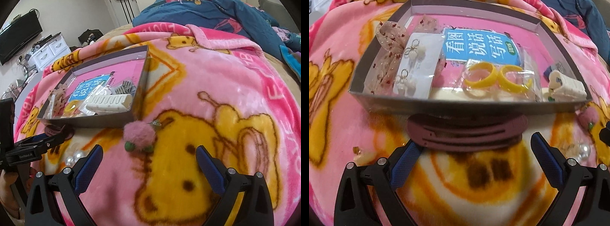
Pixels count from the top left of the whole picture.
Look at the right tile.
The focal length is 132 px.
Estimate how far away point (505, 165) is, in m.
0.107
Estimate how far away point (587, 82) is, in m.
0.223
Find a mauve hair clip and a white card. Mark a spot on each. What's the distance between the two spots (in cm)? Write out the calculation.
Mauve hair clip: at (466, 133), depth ≈ 11.1 cm
White card: at (417, 56), depth ≈ 10.7 cm
Gap across the image ≈ 8.2 cm
Depth gap = 11.1 - 10.7 = 0.4 cm
Straight-line distance = sqrt(gap across the image^2 + depth gap^2) = sqrt(8.2^2 + 0.4^2) = 8.2 cm
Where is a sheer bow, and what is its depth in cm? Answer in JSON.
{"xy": [391, 39], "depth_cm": 12.0}
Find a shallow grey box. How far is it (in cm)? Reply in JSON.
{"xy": [455, 107], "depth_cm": 10.1}
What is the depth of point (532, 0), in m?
0.329
